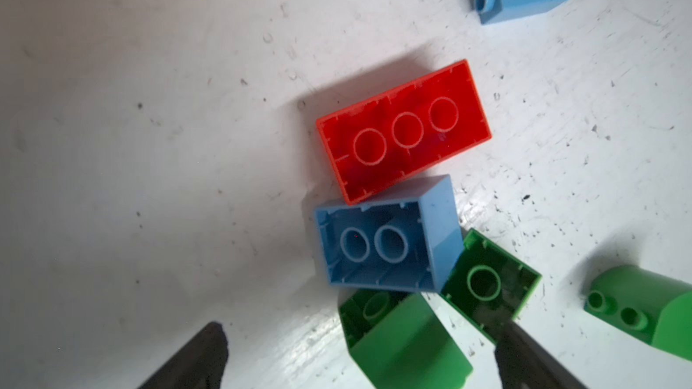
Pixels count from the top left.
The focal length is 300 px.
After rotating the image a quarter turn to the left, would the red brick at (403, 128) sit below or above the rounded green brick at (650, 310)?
Below
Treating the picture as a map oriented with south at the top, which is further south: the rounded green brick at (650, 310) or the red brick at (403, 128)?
The red brick
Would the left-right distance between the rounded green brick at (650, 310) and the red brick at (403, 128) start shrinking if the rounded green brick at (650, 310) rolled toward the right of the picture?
No
